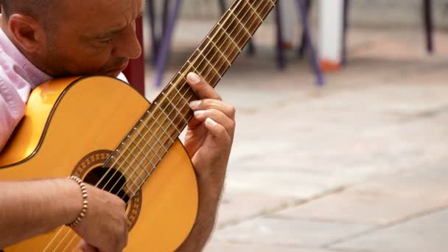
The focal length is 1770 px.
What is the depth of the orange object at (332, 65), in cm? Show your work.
Endpoints: (319, 64), (341, 64)
Actual span ≈ 15.7 cm
Span in the image = 341 - 319 = 22 px
Depth = focal length * actual span / span in the image = 1770 * 15.7 / 22 = 1263.1 cm
